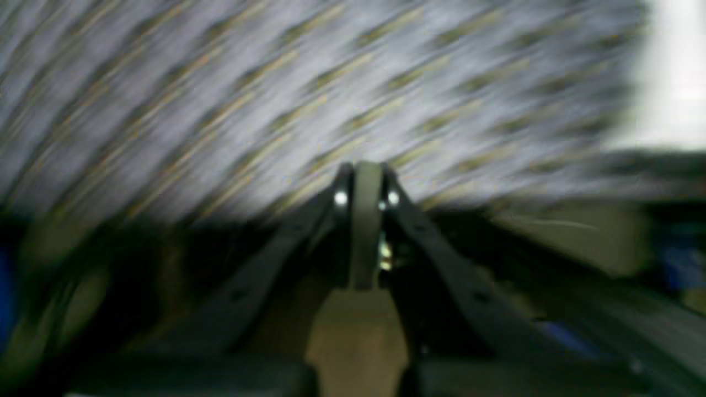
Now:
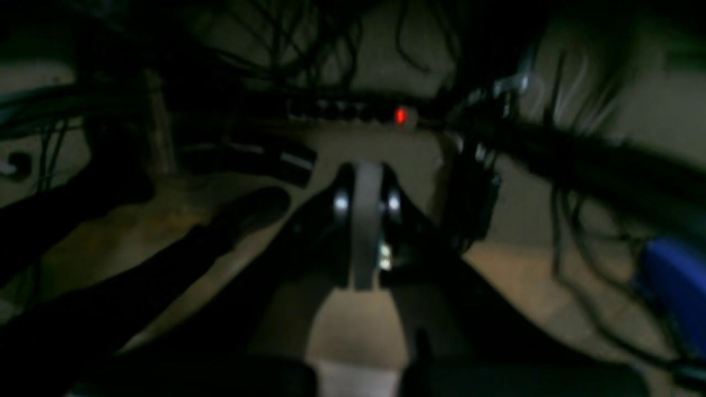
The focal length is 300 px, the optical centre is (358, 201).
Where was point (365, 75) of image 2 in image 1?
hidden
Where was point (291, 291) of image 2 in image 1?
on the gripper
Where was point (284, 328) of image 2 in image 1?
on the gripper
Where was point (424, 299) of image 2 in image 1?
on the gripper
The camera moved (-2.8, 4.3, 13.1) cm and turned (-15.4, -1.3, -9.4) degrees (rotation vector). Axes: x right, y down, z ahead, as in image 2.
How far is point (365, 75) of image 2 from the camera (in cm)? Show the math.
Match in image 1: hidden, so can't triangulate
Depth ≈ 45.3 cm
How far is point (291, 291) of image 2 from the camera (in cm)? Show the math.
Match in image 1: it moves with the camera, so can't triangulate
Depth ≈ 7.1 cm
